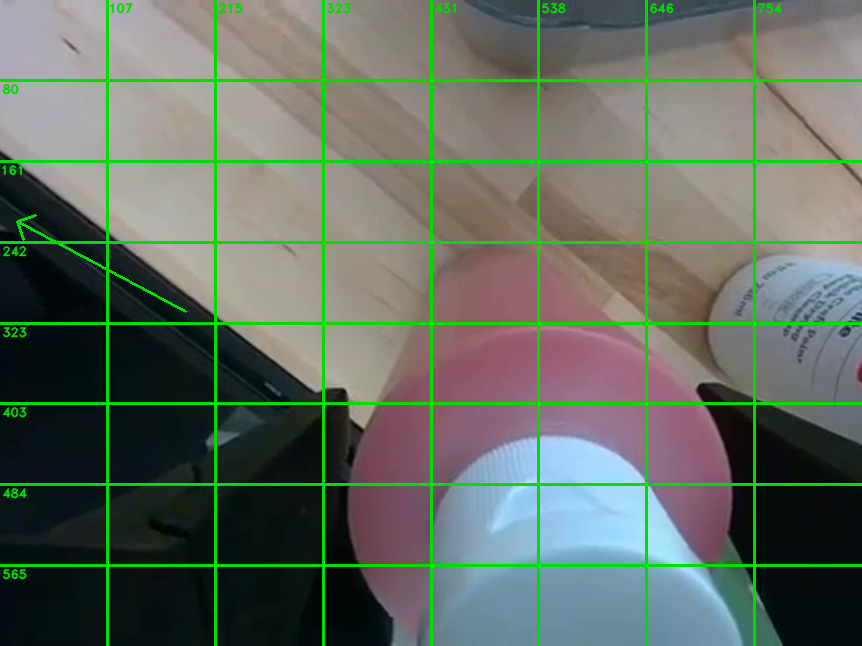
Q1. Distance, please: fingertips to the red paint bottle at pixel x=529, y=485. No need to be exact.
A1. 2 inches

